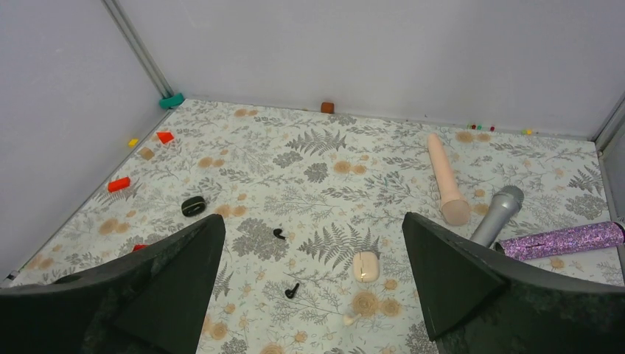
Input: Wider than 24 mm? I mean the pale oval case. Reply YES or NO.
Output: YES
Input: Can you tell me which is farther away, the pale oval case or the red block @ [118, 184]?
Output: the red block
